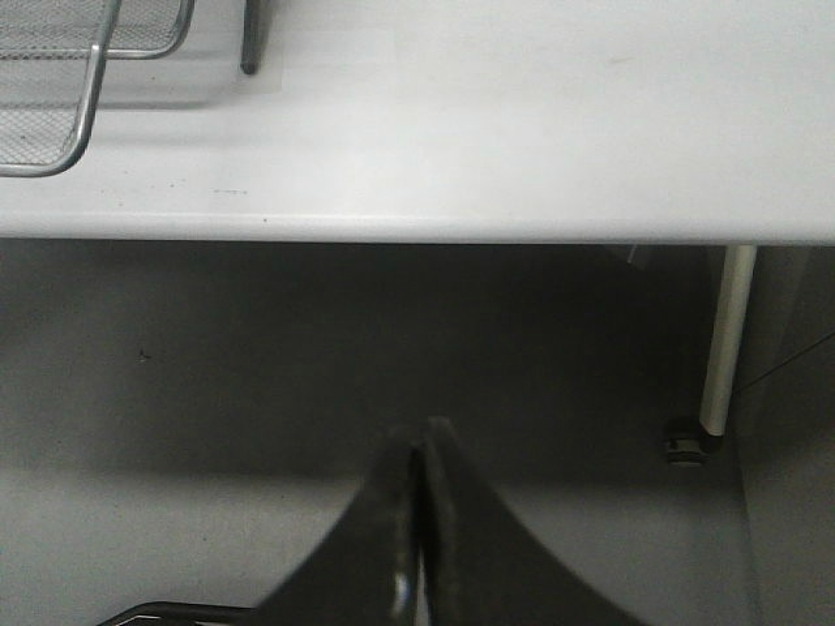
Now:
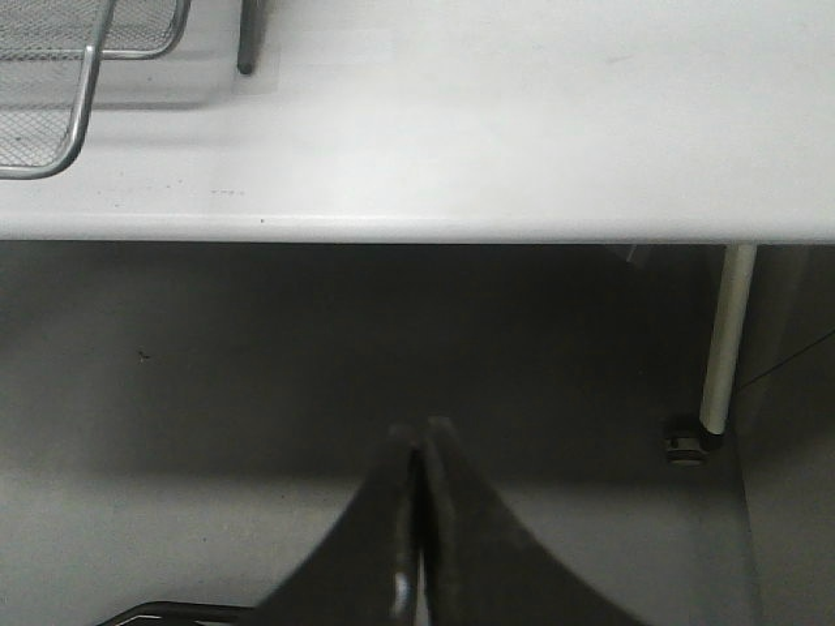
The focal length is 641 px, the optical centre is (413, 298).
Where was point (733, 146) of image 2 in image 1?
[734, 147]
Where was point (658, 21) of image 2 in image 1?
[659, 23]
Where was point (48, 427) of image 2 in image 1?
[49, 426]
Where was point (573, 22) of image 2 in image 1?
[575, 24]
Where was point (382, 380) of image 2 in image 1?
[383, 380]
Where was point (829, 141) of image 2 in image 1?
[829, 142]
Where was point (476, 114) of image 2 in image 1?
[479, 114]
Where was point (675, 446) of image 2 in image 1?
[674, 448]
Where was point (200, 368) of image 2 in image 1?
[200, 368]
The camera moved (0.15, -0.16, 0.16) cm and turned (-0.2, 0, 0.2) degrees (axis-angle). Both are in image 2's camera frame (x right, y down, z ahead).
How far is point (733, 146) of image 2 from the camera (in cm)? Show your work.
Same point in image 1: (734, 147)
Lens distortion: small
Corrected for the turn = (734, 147) rotated by (0.2, 0, -0.2) degrees = (734, 144)
Shift in y = 144 - 146 = -2 px, too small to triangulate
Depth by eye ≈ 39.7 cm
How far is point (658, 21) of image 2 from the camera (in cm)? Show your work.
Same point in image 1: (659, 23)
Lens distortion: small
Corrected for the turn = (659, 23) rotated by (0.2, 0, -0.2) degrees = (658, 19)
Shift in y = 19 - 21 = -2 px, too small to triangulate
Depth by eye ≈ 43.6 cm
